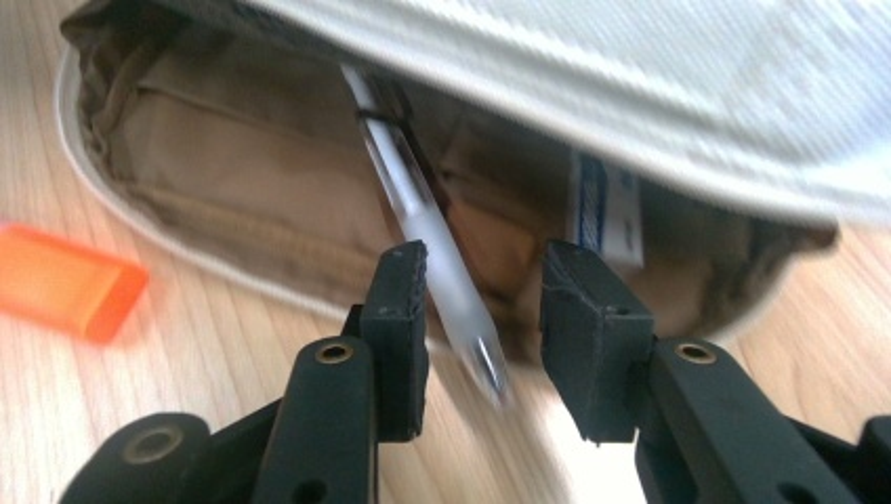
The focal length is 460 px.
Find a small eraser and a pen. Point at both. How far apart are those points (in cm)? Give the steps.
Small eraser: pixel (72, 288), depth ≈ 12.4 cm
Pen: pixel (469, 324), depth ≈ 11.7 cm
Difference in the image plane ≈ 10.9 cm
Depth difference = 12.4 - 11.7 = 0.7 cm
Straight-line distance = sqrt(difference in the image plane^2 + depth difference^2) = sqrt(10.9^2 + 0.7^2) = 10.9 cm
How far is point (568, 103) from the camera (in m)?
0.075
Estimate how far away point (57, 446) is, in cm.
11.7
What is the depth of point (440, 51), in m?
0.080
